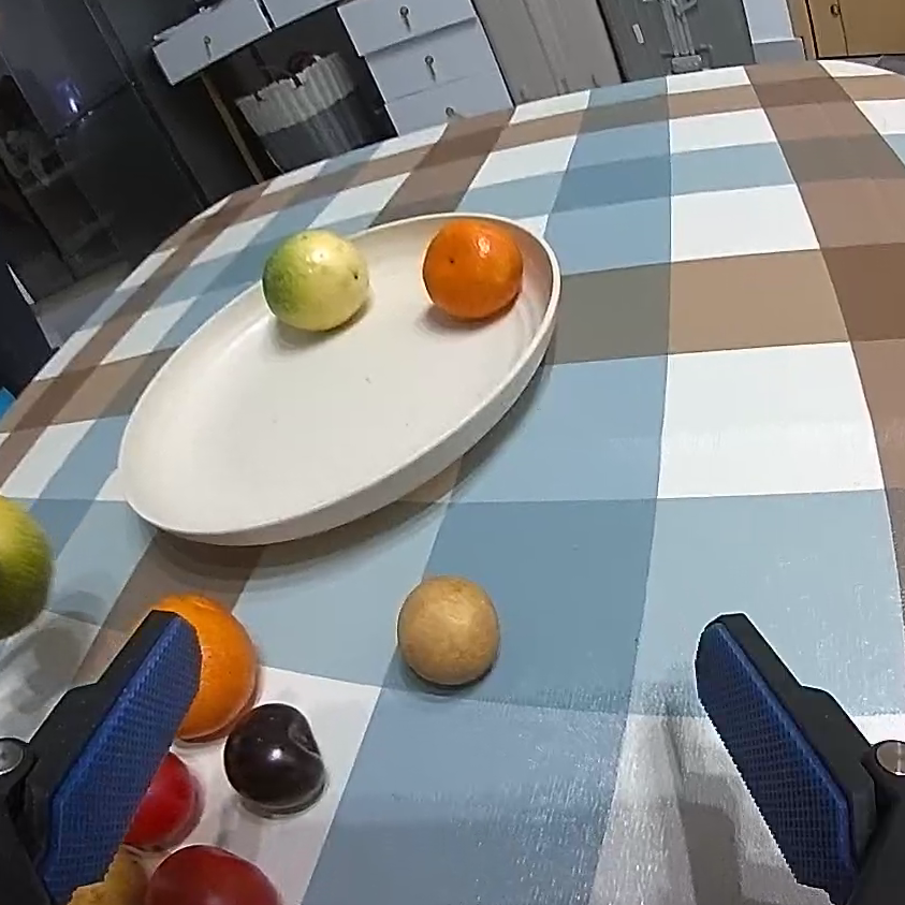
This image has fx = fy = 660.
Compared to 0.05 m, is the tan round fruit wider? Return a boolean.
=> False
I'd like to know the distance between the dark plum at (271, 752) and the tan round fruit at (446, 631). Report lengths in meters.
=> They're about 0.051 m apart.
